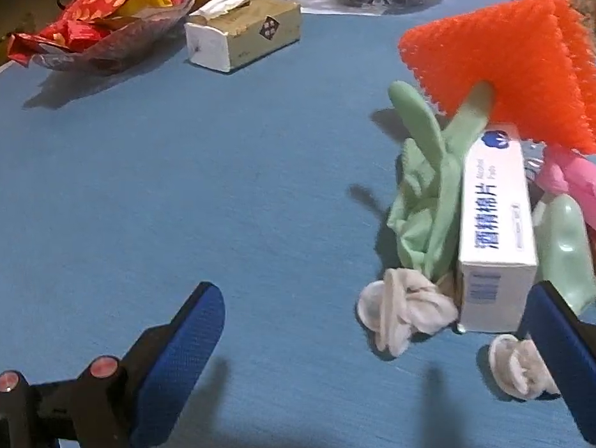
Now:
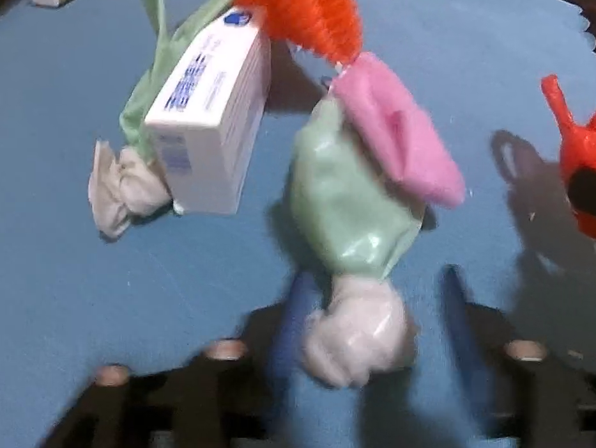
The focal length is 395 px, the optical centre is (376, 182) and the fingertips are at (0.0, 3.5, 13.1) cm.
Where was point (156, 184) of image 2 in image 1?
[450, 308]
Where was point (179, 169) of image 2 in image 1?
[482, 300]
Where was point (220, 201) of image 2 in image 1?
[506, 323]
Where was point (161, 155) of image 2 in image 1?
[467, 287]
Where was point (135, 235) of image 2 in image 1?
[412, 349]
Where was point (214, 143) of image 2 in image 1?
[526, 278]
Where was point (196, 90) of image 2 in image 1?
[499, 226]
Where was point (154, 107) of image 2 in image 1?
[464, 243]
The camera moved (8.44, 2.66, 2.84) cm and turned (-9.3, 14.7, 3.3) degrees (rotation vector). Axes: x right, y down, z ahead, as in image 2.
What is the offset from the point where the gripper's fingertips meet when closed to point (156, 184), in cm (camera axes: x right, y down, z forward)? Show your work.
Same point in image 1: (450, 308)
Lens distortion: too large to triangulate
Depth ~ 15.2 cm
Right of the camera ~ -9.5 cm
Down from the camera ~ 0.0 cm
From the fingertips = (right, down, depth) - fingertips = (-9.5, 0.0, 15.2) - (0.0, 3.5, 13.1) = (-9.5, -3.5, 2.1) cm
Between the fingers? no
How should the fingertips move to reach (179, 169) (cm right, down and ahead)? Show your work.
Same point in image 1: (482, 300)
Lens distortion: too large to triangulate
Depth ~ 14.7 cm
Right of the camera ~ -8.1 cm
Down from the camera ~ -0.6 cm
From the fingertips = (right, down, depth) - fingertips = (-8.1, -0.6, 14.7) - (0.0, 3.5, 13.1) = (-8.1, -4.1, 1.6) cm
Between the fingers? no
